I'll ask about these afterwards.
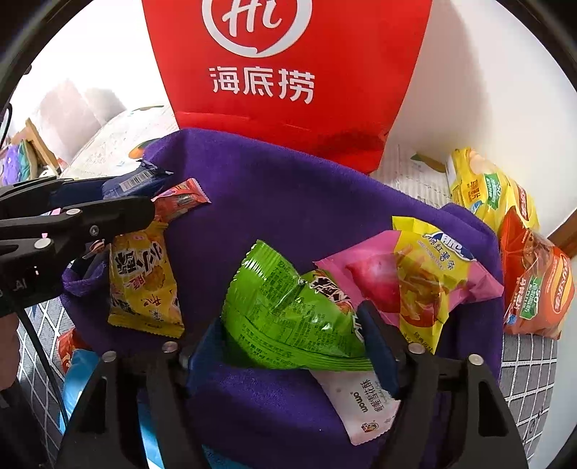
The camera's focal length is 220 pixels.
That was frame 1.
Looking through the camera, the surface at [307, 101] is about 142 millimetres away.
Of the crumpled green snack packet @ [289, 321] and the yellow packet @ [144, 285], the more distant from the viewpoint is the yellow packet.
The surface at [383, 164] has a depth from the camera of 227 millimetres.
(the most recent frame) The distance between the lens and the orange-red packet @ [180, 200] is 169 millimetres.
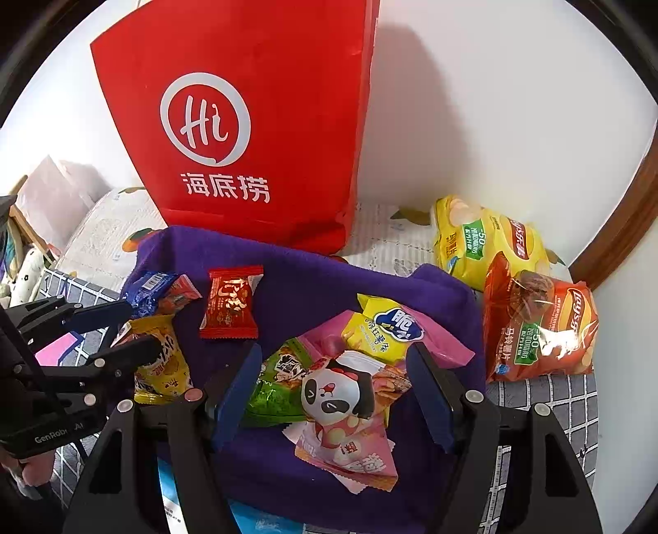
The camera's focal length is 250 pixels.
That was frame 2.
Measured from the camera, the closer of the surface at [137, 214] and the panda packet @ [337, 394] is the panda packet @ [337, 394].
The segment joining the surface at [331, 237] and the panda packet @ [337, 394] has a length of 153 millimetres.
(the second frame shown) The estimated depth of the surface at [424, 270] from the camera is 229 millimetres.
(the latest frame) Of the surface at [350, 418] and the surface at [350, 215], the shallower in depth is the surface at [350, 418].
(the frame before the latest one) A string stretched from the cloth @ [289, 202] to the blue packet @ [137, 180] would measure 116 millimetres.
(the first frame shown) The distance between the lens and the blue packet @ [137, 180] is 101 millimetres.
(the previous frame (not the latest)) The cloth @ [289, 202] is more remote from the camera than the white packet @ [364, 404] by 78 millimetres.
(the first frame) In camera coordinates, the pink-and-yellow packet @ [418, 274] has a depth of 107 millimetres.
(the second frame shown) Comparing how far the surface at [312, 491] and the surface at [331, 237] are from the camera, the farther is the surface at [331, 237].
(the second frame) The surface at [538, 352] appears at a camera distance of 175 millimetres.
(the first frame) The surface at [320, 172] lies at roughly 170 millimetres from the camera.
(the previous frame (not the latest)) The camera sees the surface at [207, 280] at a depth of 151 millimetres.
